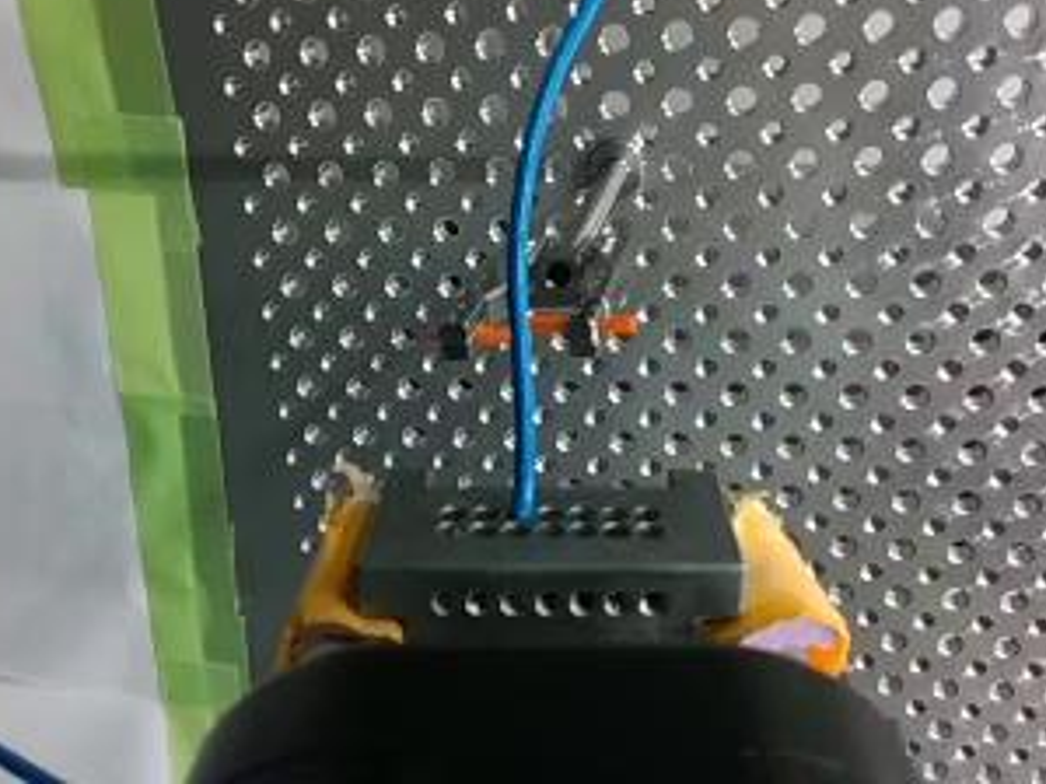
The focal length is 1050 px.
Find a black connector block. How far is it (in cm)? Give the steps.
Position in the image: (557, 589)
Opposite edges: (358, 556), (736, 556)
Apparent size = 736 − 358 = 378 px
Real size ≈ 4.0 cm
Distance = focal length × real size / apparent size = 1050 × 4.0 / 378 = 11.1 cm
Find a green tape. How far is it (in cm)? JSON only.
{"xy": [127, 120], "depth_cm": 37.3}
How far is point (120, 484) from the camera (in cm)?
43.9
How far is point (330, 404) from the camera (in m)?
0.403
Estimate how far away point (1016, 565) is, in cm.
37.9
